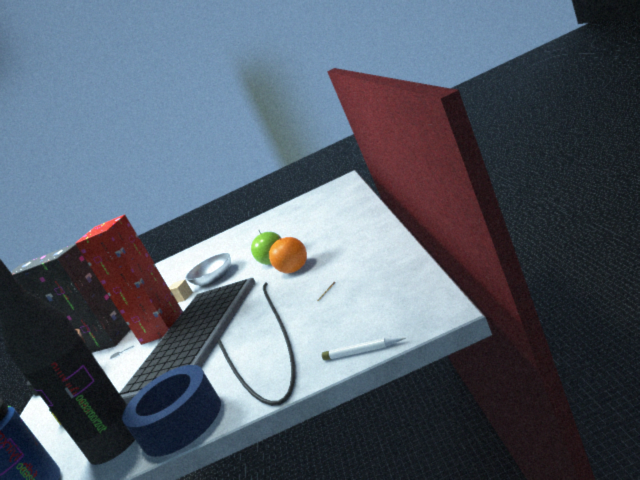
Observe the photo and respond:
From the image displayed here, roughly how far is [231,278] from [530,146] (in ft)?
7.735

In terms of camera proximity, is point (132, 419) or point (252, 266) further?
point (252, 266)

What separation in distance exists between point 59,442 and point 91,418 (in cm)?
17.1

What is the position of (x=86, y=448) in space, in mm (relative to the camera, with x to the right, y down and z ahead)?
(-294, 262, 719)

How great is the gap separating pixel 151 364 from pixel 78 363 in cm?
20.1

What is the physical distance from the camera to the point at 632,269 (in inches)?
67.90

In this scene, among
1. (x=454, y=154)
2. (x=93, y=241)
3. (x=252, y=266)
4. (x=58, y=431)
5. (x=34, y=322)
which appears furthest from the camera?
(x=252, y=266)

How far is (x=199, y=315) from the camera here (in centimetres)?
98.9

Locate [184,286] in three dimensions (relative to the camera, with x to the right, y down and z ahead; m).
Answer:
(-0.272, 0.093, 1.146)

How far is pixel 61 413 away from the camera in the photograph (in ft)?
2.294

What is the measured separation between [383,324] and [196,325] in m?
0.365

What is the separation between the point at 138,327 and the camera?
1013mm

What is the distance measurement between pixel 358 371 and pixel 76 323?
0.648 meters

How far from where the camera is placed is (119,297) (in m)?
0.992

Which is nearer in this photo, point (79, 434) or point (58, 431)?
point (79, 434)

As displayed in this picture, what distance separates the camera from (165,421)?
2.186 feet

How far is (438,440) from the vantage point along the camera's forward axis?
1443 mm

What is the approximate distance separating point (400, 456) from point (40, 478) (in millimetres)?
962

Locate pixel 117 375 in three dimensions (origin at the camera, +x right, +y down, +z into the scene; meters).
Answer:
(-0.338, 0.226, 0.954)

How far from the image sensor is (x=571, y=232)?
2068mm

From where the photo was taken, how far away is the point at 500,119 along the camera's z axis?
370.1 cm

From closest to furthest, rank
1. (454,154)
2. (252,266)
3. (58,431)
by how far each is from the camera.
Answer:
(454,154), (58,431), (252,266)

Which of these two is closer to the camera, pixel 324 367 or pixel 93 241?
pixel 324 367
